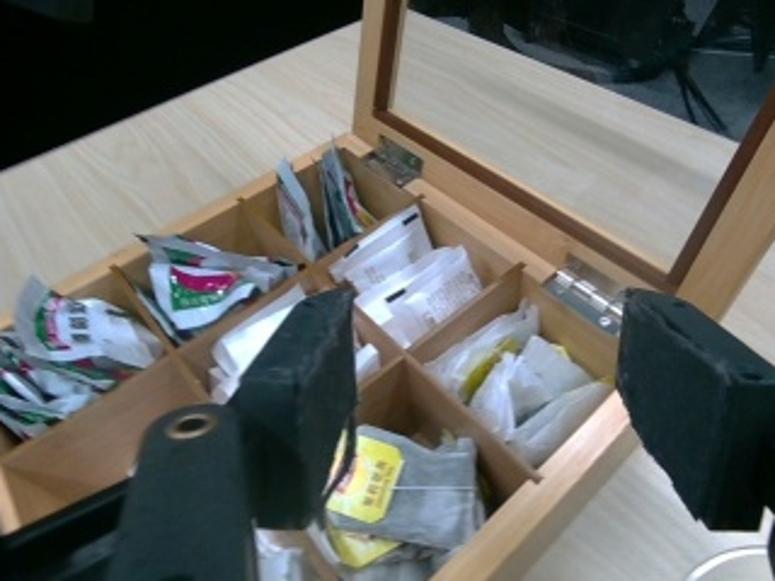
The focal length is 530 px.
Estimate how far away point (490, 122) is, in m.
0.255
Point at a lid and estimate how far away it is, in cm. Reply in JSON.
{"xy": [672, 202], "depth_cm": 20.4}
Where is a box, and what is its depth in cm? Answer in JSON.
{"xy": [548, 260], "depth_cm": 24.1}
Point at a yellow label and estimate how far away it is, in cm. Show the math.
Location: (362, 495)
Endpoints: (355, 516), (379, 442)
Size in the image = √((379 − 355)² + (516 − 442)²) = 78 px
True size ≈ 2.7 cm
Distance = focal length × true size ÷ size in the image = 530 × 2.7 ÷ 78 = 18.3 cm
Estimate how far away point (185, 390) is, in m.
0.231
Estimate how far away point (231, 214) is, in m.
0.280
